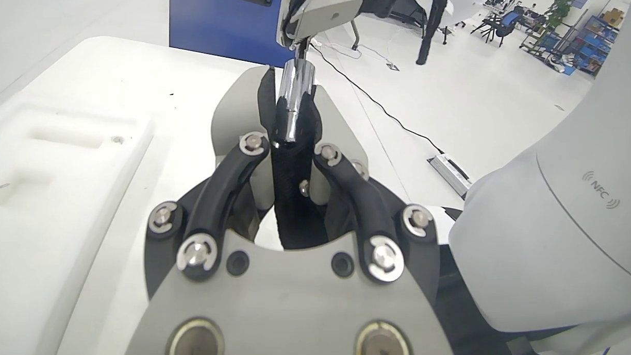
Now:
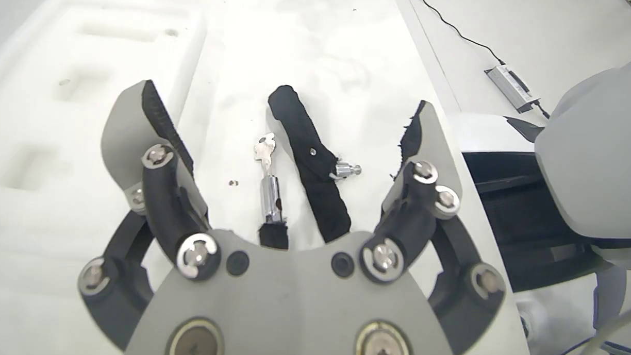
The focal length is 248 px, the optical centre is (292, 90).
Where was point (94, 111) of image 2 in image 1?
[27, 217]
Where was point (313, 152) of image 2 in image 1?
hidden
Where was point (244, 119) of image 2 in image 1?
hidden
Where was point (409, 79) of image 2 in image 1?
hidden
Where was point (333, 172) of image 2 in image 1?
hidden
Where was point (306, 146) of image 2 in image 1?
hidden
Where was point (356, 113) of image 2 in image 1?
hidden
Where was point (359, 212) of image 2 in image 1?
hidden
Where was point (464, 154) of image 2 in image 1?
hidden
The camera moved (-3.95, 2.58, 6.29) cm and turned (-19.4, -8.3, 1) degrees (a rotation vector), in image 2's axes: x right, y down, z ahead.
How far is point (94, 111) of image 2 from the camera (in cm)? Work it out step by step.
In image 1: (27, 217)
Lens distortion: too large to triangulate
Estimated depth ≈ 24.1 cm
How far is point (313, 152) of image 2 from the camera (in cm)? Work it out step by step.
In image 1: hidden, so can't triangulate
Estimated depth ≈ 26.0 cm
